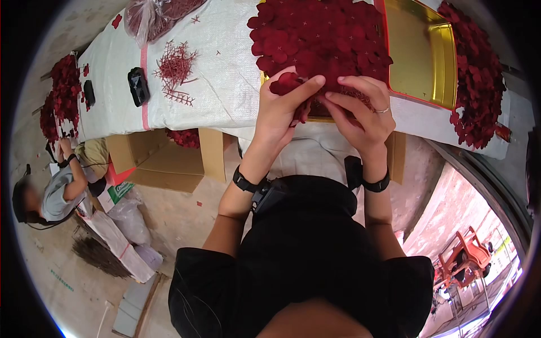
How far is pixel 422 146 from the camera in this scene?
926 mm

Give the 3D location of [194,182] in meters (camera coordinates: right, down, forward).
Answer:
(-0.342, 0.046, 0.680)

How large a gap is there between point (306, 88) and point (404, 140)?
627mm

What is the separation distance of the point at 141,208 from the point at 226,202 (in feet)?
5.903

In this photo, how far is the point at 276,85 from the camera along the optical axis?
0.200 metres

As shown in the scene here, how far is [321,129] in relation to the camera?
14.19 inches

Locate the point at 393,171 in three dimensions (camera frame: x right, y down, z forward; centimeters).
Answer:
(57.4, -0.1, 70.5)

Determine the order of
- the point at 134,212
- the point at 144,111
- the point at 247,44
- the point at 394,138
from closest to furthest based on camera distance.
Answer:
1. the point at 247,44
2. the point at 144,111
3. the point at 394,138
4. the point at 134,212

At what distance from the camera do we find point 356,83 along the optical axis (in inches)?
6.22

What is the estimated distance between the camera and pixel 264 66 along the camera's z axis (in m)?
0.259

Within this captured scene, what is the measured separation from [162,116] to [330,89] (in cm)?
39.0

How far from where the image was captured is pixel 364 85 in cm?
15.3

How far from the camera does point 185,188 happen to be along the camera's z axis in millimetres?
639

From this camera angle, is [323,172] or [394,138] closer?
[323,172]

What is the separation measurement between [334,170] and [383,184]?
0.130m

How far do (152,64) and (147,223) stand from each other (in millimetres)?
1919

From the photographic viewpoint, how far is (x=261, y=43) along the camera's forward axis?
9.41 inches

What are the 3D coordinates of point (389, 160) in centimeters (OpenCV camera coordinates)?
(55.9, -5.5, 72.0)

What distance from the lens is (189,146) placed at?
36.70 inches

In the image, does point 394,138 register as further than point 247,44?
Yes

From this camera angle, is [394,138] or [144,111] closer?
[144,111]

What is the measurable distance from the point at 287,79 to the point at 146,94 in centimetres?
38.4

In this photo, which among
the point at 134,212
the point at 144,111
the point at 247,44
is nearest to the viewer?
the point at 247,44
